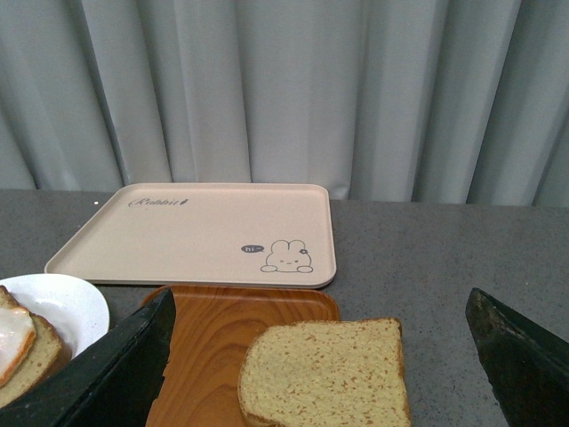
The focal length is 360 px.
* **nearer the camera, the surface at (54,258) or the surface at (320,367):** The surface at (320,367).
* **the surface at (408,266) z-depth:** 0.467 m.
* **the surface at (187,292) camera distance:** 0.423 m.
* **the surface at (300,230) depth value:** 0.535 m.
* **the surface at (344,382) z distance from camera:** 0.286 m.
